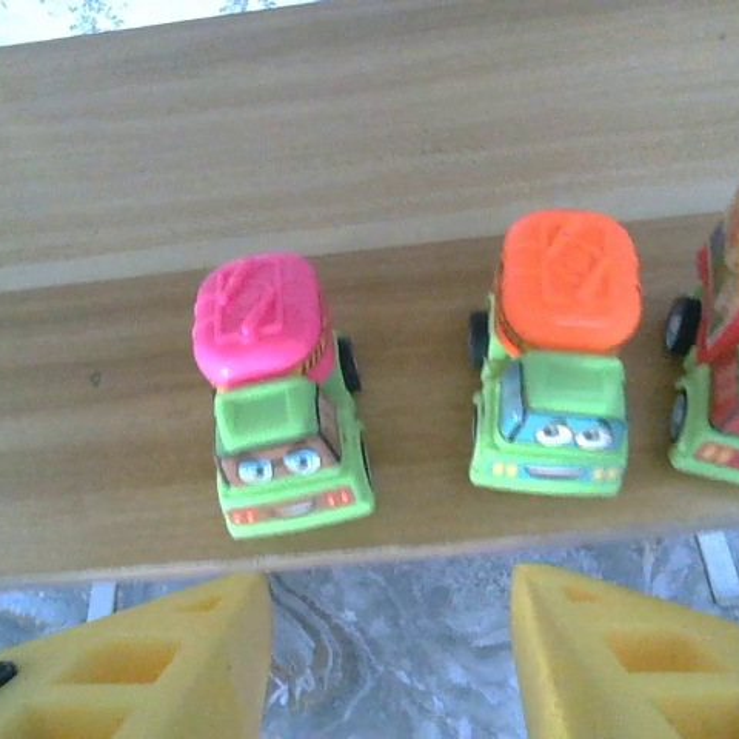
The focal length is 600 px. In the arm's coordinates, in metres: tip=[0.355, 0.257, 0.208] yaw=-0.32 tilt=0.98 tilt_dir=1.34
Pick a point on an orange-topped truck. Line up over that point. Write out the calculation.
Orange-topped truck: at (564, 299)
Spot straight below the gripper: (448, 676)
Offset right in the image ~ 0.033 m
Offset up in the image ~ 0.047 m
Image right, in the arm's axes = (cos(yaw), sin(yaw)) = (cos(-0.32), sin(-0.32)) = (0.949, -0.315)
Image up, in the arm's axes = (-sin(yaw), cos(yaw)) = (0.315, 0.949)
Move = offset right * image right + offset up * image up = 0.033 * (0.949, -0.315) + 0.047 * (0.315, 0.949) = (0.046, 0.034) m
Goal = tip + move = (0.355, 0.257) + (0.046, 0.034) = (0.401, 0.291) m
Distance to move = sqrt(0.046**2 + 0.034**2) = 0.057 m
Lined up before the move (within 0.02 m)? 0.057 >= 0.02, so no
